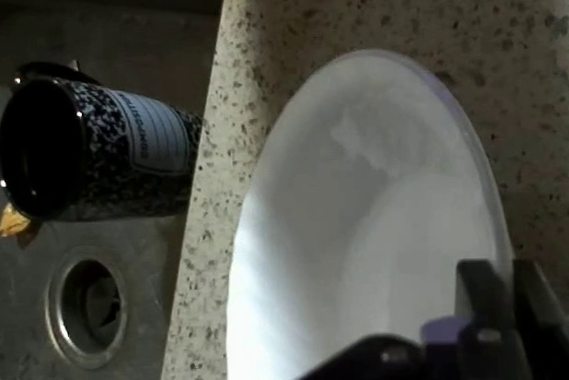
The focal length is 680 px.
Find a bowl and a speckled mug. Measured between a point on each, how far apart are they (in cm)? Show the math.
Bowl: pixel (360, 219), depth ≈ 24.0 cm
Speckled mug: pixel (110, 160), depth ≈ 39.1 cm
Offset across the image ≈ 15.2 cm
Depth offset = 39.1 − 24.0 = 15.1 cm
Straight-line distance = √(offset across the image² + depth offset²) = √(15.2² + 15.1²) = 21.4 cm
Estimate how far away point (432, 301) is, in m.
0.216
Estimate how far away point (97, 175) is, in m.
0.387
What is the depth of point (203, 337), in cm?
33.6
